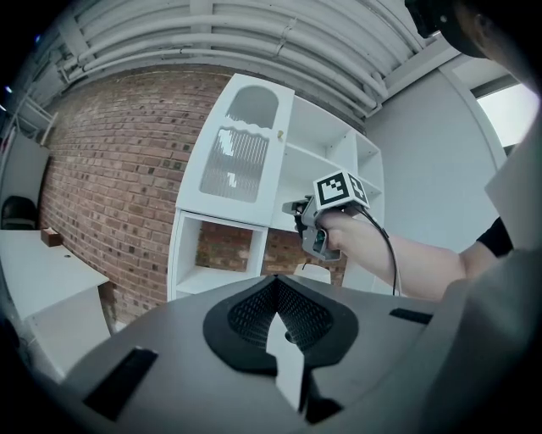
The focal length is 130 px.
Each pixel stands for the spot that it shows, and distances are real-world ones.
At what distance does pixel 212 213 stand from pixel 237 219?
7.9 cm

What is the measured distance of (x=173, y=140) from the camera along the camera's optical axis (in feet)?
1.938

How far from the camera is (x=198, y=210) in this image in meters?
0.352

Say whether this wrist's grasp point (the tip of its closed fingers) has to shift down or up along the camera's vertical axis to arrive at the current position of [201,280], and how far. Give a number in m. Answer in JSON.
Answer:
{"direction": "down", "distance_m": 0.197}

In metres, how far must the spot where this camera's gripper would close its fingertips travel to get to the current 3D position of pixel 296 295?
0.031

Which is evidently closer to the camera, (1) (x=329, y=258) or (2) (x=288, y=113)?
(1) (x=329, y=258)

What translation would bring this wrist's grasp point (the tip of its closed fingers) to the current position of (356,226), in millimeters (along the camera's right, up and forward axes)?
(132, 35, 80)

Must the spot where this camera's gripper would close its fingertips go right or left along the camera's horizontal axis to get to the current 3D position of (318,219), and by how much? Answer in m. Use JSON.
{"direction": "right", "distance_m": 0.078}

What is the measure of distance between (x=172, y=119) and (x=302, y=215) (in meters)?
1.004

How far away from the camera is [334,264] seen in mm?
869

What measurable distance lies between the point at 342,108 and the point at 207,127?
1507 millimetres

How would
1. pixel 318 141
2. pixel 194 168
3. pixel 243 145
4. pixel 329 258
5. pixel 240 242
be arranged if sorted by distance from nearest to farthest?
pixel 329 258
pixel 194 168
pixel 243 145
pixel 240 242
pixel 318 141

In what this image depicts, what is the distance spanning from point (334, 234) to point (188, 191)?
40.1 cm

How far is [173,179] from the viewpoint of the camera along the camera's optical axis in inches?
23.29

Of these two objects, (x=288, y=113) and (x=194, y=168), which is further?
(x=288, y=113)

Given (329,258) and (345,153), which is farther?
(345,153)

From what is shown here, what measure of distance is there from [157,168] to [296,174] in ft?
2.628

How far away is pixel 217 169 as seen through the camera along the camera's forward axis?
1.225 feet

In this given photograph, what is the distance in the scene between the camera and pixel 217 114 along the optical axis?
1.220 feet

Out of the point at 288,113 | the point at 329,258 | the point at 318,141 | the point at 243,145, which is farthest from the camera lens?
the point at 318,141

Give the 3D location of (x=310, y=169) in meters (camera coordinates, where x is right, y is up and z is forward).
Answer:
(0.191, 0.229, 0.606)

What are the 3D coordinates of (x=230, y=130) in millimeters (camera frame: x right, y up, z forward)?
(-145, 296, 387)

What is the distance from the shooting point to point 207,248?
0.630 meters

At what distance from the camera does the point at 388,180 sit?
90.4 centimetres

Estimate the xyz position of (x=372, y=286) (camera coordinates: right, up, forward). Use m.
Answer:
(0.613, -0.439, 0.604)

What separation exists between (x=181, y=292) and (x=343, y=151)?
1.035m

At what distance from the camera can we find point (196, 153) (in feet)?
1.152
